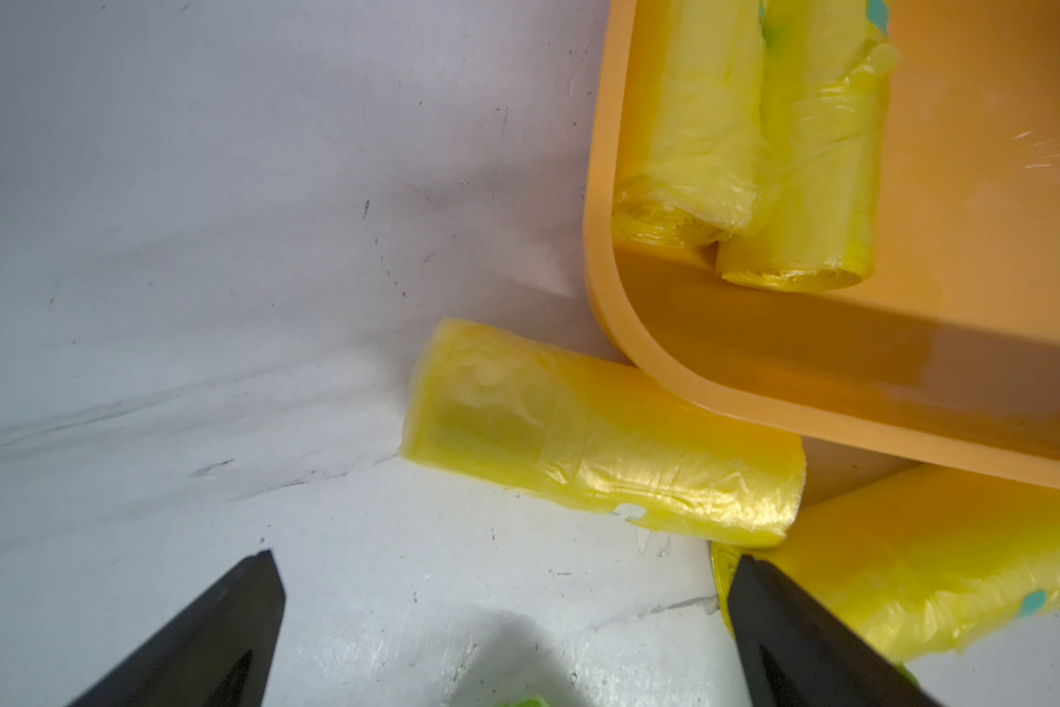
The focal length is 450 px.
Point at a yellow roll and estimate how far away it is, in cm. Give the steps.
Location: (557, 423)
Endpoints: (413, 384), (800, 493)
Span in pixels = √((800 - 413)² + (493 - 384)²) = 402 px
Real span ≈ 13.4 cm
Depth = focal length · real span / span in pixels = 450 · 13.4 / 402 = 15.0 cm
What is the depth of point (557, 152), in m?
0.20
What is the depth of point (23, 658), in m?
0.17
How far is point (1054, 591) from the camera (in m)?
0.15
